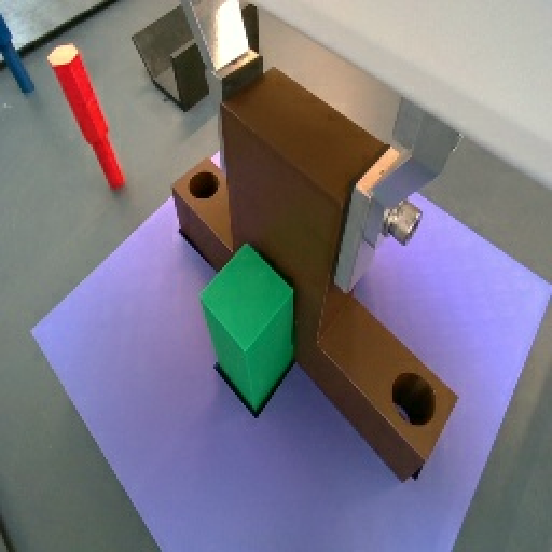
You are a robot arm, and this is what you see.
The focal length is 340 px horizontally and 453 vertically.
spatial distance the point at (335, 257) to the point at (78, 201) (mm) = 291
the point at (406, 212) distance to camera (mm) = 120
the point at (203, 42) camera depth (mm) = 132
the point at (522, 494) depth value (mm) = 208
